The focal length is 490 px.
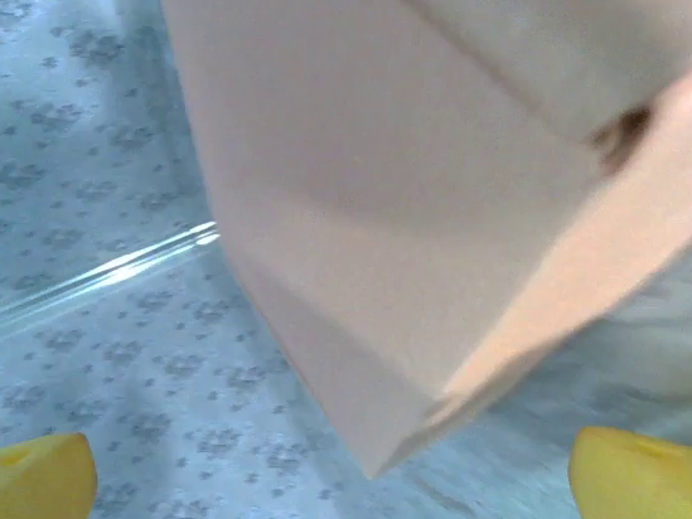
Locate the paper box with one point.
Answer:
(427, 194)

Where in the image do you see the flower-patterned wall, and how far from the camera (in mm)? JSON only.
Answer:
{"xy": [37, 119], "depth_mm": 509}

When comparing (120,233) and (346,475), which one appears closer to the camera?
(346,475)

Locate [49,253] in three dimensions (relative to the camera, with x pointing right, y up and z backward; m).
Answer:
(-0.398, 0.008, -0.643)

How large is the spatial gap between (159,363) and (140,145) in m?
0.284

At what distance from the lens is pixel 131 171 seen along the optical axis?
2.037 feet

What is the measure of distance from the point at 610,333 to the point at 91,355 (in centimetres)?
68.8

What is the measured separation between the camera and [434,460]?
218 millimetres

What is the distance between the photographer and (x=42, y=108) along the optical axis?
1.657 ft

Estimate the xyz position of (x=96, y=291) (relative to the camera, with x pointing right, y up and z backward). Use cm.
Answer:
(-36.4, -4.7, -70.0)

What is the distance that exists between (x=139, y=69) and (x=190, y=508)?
1.606ft

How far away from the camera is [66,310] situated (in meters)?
0.684

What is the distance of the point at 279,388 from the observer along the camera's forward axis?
24.61 inches

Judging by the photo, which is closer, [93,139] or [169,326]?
[93,139]

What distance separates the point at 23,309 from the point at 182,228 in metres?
0.246

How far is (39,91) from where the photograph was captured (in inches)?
19.34

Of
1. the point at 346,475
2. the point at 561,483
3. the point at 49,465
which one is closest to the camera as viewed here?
the point at 49,465

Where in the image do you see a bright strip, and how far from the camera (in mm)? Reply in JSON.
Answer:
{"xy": [74, 289], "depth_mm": 691}

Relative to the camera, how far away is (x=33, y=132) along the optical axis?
518 millimetres

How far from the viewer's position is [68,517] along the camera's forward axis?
84 mm
